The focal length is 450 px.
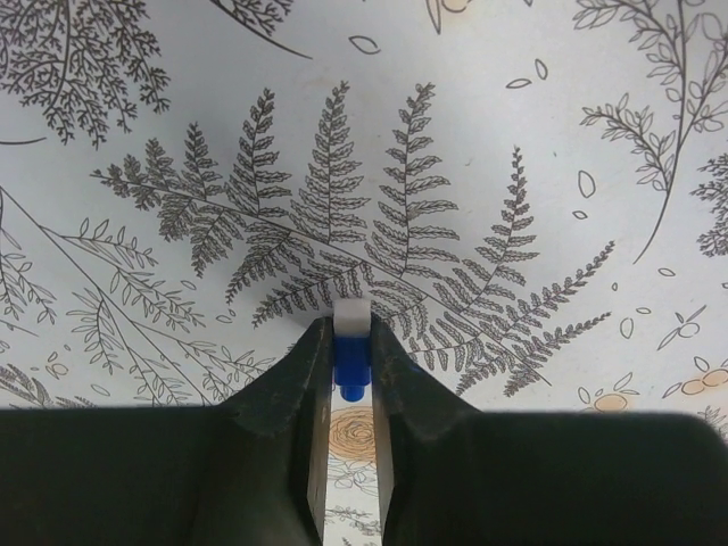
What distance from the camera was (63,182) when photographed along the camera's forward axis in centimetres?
12.0

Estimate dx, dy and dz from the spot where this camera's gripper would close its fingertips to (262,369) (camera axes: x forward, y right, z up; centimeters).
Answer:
(1.5, -3.3, -1.6)

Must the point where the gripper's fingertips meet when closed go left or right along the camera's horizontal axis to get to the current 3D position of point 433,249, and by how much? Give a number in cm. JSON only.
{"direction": "right", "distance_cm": 2.4}

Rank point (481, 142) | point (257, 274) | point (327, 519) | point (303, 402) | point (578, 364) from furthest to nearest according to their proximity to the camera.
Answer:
point (327, 519) → point (578, 364) → point (257, 274) → point (481, 142) → point (303, 402)

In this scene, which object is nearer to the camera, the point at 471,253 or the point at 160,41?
the point at 160,41

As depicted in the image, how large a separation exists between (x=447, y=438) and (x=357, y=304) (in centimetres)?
10.3

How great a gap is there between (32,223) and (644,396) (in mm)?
217

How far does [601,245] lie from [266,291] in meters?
0.101

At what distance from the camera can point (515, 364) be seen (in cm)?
16.0

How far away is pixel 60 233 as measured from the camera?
13.0 cm

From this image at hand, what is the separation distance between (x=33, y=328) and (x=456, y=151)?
0.153 m

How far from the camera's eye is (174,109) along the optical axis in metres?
0.108

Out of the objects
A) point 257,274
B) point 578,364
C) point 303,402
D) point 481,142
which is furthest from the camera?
point 578,364

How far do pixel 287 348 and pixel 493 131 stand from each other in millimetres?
97

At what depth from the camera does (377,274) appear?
0.137 meters

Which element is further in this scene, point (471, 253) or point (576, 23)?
point (471, 253)

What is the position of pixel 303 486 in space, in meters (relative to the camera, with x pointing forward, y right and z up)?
(0.068, -0.008, -0.032)

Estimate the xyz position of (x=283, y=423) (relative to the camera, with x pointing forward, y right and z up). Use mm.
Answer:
(66, -11, -22)

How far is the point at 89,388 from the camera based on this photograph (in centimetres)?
17.4

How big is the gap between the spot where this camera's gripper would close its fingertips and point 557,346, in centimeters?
7.2

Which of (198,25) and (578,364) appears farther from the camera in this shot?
(578,364)

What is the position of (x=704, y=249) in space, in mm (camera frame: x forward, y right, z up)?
(128, 102, 8)

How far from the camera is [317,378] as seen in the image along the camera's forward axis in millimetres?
98

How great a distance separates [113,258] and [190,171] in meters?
0.042

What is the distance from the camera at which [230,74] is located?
103 mm

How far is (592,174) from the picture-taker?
4.54 inches

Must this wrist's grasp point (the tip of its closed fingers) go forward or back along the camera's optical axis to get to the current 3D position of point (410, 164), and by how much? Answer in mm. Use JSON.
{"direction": "back", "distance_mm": 34}
